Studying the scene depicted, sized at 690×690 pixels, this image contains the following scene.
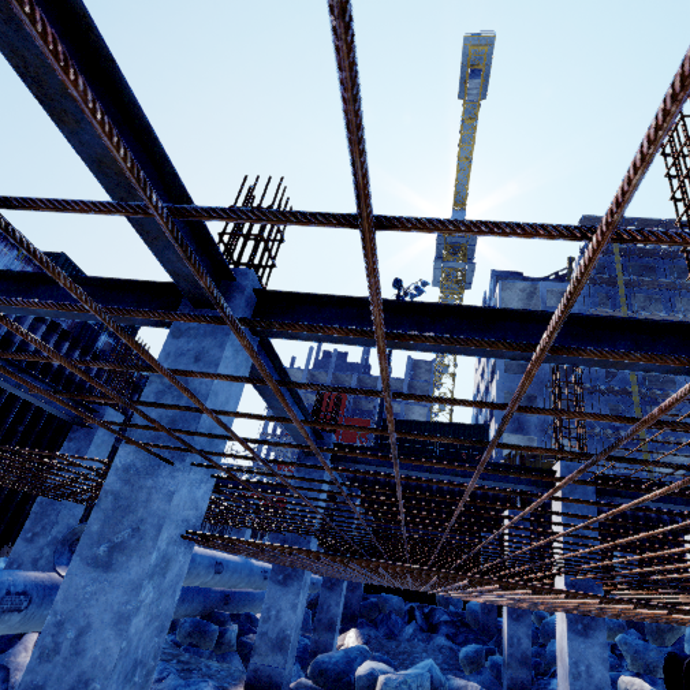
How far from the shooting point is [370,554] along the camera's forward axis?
9206mm

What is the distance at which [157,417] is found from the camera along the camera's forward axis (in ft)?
12.5

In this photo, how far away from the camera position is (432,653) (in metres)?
12.9

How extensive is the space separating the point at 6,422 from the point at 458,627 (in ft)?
52.5

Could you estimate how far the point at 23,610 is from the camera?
17.2 ft

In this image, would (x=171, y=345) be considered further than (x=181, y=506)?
Yes

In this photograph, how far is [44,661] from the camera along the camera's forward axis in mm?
2981

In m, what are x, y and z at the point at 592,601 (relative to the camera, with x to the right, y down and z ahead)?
(1.82, 1.90, 2.99)

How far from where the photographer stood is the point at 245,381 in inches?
73.1

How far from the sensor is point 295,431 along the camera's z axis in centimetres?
730

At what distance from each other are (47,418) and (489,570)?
44.7 ft

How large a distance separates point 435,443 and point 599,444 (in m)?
21.8

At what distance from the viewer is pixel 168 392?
3933 mm

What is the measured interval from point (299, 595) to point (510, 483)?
14.0 ft

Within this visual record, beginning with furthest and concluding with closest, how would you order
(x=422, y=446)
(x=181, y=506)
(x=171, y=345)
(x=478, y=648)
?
(x=422, y=446)
(x=478, y=648)
(x=171, y=345)
(x=181, y=506)

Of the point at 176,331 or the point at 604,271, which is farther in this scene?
the point at 604,271

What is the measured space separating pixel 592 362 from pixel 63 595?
465cm

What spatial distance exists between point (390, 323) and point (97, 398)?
263 cm

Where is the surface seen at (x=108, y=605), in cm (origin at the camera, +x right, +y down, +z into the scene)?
(-165, 184, 310)

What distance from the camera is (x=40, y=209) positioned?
1.12m

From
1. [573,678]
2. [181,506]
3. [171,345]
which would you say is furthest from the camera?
[573,678]

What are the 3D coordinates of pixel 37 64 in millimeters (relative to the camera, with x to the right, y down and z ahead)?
(-1589, -1449, 2492)

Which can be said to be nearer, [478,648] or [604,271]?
[478,648]
